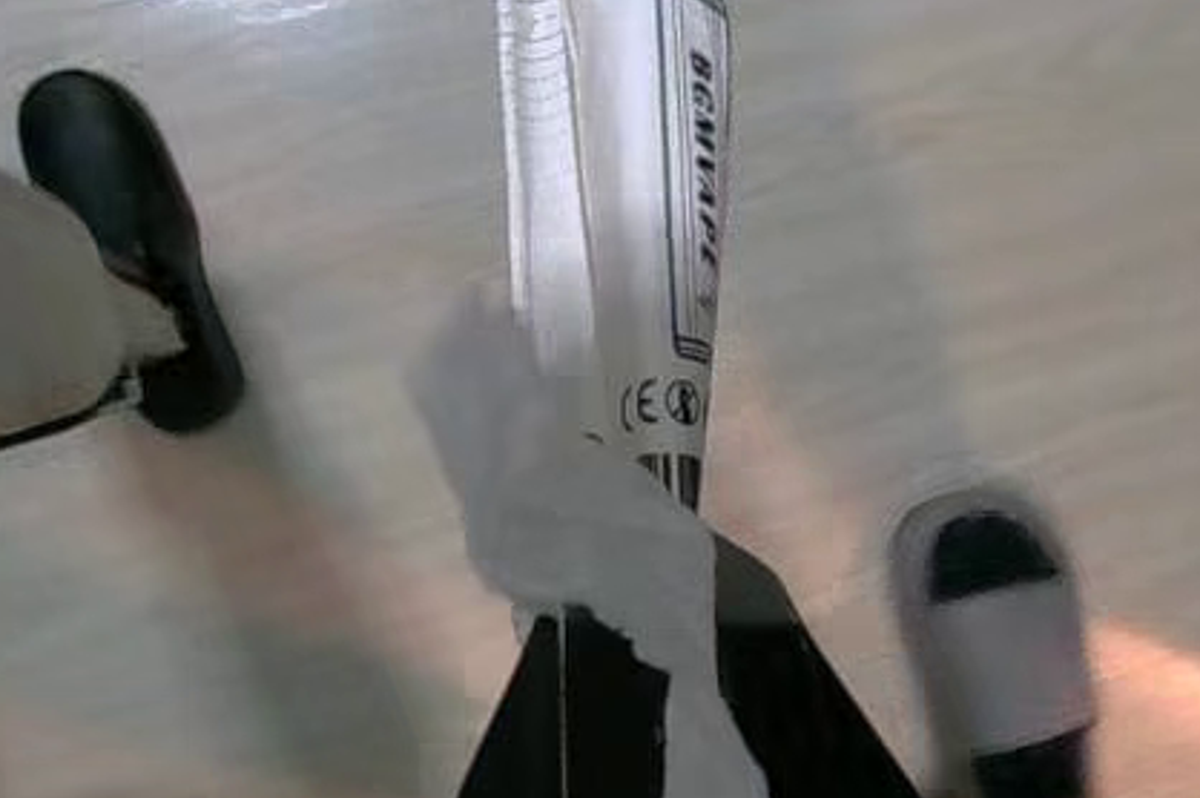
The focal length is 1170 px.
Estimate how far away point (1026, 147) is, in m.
0.62
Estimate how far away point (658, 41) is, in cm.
13.3
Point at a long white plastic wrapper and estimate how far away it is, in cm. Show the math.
Position in the image: (615, 53)
Opposite edges: (503, 121), (727, 119)
Apparent size = √((727 - 503)² + (121 - 119)²) = 224 px
Actual size ≈ 2.7 cm
Depth = focal length · actual size / apparent size = 1170 · 2.7 / 224 = 14.1 cm
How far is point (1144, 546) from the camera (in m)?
0.66
